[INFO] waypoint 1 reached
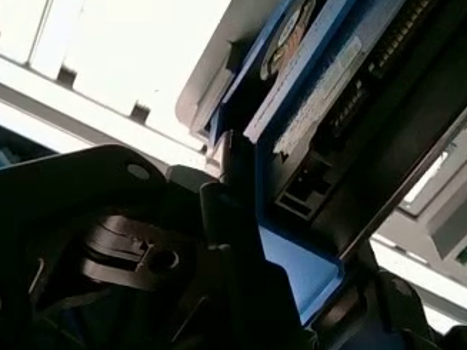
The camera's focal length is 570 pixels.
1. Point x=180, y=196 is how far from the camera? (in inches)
4.6
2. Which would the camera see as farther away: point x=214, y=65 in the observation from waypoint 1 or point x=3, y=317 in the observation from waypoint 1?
point x=214, y=65 in the observation from waypoint 1
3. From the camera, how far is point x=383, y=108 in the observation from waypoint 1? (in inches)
4.5
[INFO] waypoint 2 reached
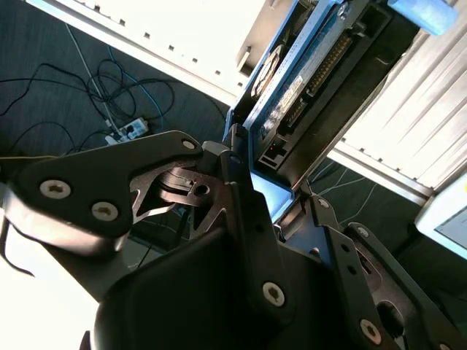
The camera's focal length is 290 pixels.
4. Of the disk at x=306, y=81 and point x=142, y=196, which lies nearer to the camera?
point x=142, y=196
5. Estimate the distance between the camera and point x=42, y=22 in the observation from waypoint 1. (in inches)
10.6
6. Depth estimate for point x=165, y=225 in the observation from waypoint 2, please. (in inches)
67.4
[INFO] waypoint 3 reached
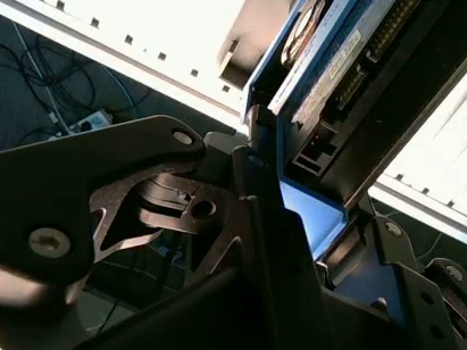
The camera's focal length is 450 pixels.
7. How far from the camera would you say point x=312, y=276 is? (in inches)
3.4
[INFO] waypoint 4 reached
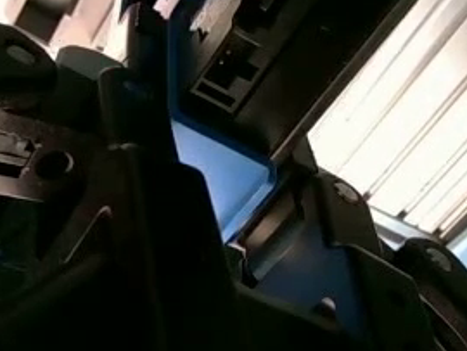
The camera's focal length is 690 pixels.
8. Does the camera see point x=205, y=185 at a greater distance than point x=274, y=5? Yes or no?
no
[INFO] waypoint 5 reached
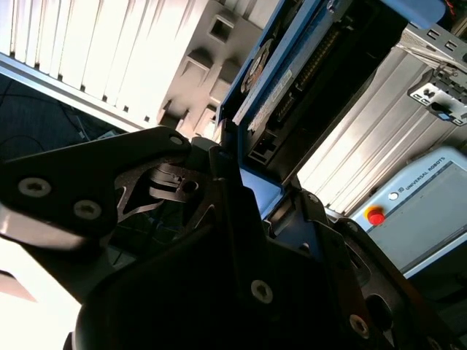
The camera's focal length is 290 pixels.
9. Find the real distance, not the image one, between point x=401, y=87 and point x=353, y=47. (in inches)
17.2
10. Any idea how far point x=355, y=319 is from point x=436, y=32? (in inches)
11.9
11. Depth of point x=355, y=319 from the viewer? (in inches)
3.0
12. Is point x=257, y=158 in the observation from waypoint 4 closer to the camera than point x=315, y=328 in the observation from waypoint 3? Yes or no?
no
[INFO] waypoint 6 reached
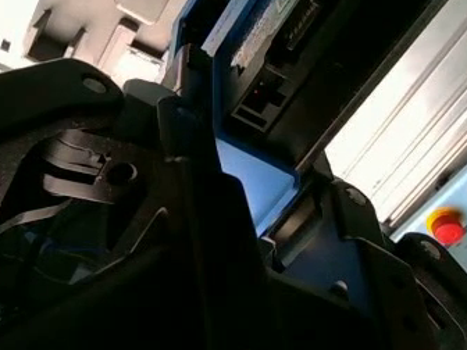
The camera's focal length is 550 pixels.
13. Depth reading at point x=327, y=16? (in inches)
4.7
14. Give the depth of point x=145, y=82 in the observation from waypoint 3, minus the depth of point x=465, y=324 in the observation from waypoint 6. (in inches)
16.3
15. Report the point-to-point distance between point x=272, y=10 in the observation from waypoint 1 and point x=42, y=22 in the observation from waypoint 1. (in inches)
4.2
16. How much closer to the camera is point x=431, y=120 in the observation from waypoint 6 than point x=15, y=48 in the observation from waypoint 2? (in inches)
27.4
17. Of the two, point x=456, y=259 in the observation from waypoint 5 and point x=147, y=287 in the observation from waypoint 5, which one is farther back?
point x=456, y=259 in the observation from waypoint 5
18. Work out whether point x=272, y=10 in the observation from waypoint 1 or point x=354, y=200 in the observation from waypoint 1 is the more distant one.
point x=272, y=10 in the observation from waypoint 1
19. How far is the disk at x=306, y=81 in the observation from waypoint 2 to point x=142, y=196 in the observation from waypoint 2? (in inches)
3.3
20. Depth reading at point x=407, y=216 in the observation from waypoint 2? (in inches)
63.4
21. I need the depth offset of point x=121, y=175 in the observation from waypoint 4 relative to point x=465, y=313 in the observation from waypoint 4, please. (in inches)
-1.0
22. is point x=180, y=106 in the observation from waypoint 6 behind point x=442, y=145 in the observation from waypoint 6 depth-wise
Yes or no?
no
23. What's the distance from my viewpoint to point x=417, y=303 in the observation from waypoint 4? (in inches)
4.2
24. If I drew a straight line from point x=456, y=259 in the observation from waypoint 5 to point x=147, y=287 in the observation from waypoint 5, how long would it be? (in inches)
88.0
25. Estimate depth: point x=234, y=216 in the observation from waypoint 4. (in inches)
5.5
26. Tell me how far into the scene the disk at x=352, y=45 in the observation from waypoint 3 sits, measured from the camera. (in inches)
4.9
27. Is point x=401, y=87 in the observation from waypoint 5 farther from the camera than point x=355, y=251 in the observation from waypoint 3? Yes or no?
yes
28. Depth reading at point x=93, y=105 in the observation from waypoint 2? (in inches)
53.8
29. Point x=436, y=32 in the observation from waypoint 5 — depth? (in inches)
10.6
